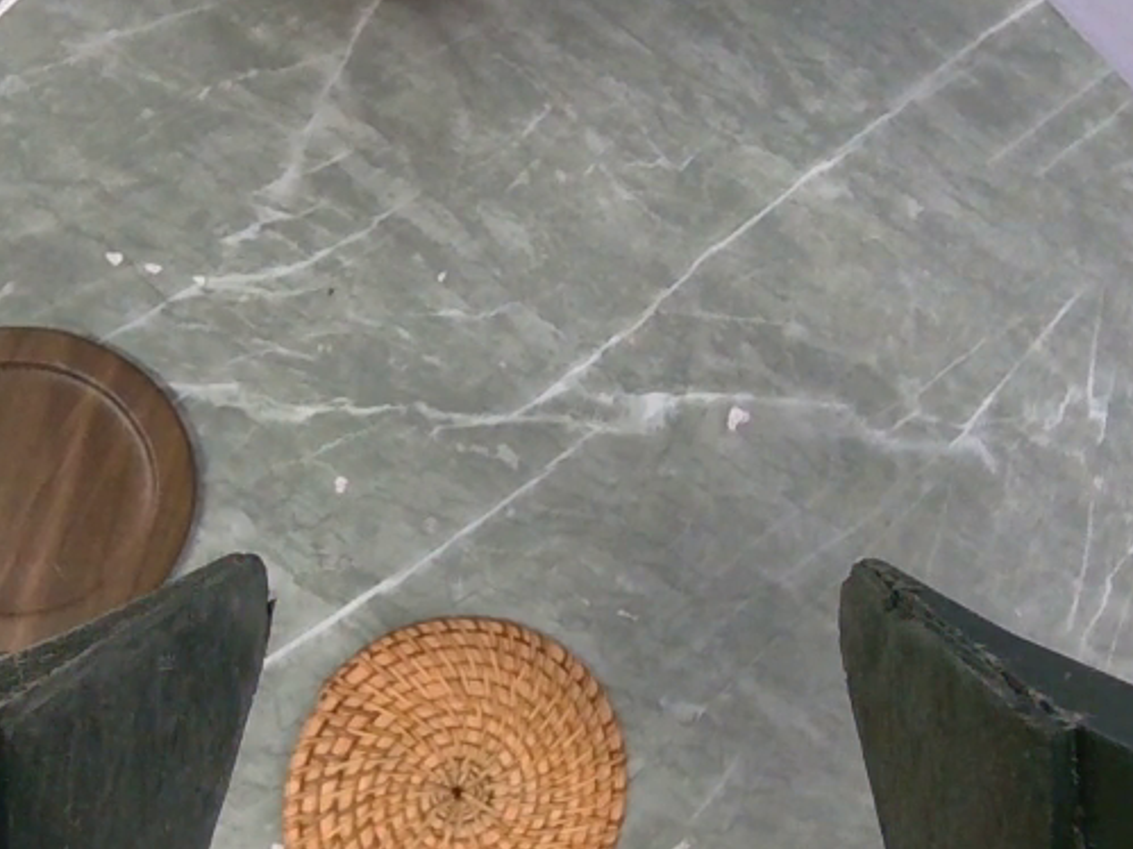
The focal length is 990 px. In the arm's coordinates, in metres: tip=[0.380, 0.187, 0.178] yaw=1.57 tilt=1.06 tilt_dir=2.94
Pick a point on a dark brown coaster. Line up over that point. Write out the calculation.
Dark brown coaster: at (14, 468)
Where the gripper would land: (394, 591)
Gap right in the picture ≈ -0.106 m
Gap up in the picture ≈ 0.032 m
Picture right, in the arm's axes = (cos(yaw), sin(yaw)) = (cos(1.57), sin(1.57)) = (0.001, 1.000)
Picture up, in the arm's axes = (-sin(yaw), cos(yaw)) = (-1.000, 0.001)
Move = gap right * picture right + gap up * picture up = -0.106 * (0.001, 1.000) + 0.032 * (-1.000, 0.001) = (-0.032, -0.106) m
New position = tip + move = (0.380, 0.187) + (-0.032, -0.106) = (0.348, 0.081) m
Length of the move = sqrt((-0.032)^2 + (-0.106)^2) = 0.111 m
Lined up already (within 0.02 m)? 0.111 >= 0.02, so no
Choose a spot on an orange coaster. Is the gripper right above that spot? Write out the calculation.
Orange coaster: at (455, 786)
Where the gripper would land: (394, 591)
Gap right in the picture ≈ 0.020 m
Gap up in the picture ≈ -0.059 m
Picture right, in the arm's axes = (cos(yaw), sin(yaw)) = (cos(1.57), sin(1.57)) = (0.001, 1.000)
Picture up, in the arm's axes = (-sin(yaw), cos(yaw)) = (-1.000, 0.001)
Move = gap right * picture right + gap up * picture up = 0.020 * (0.001, 1.000) + (-0.059) * (-1.000, 0.001) = (0.059, 0.020) m
New position = tip + move = (0.380, 0.187) + (0.059, 0.020) = (0.439, 0.207) m
Length of the move = sqrt(0.059^2 + 0.020^2) = 0.062 m
Lined up (within 0.02 m)? 0.062 >= 0.02, so no
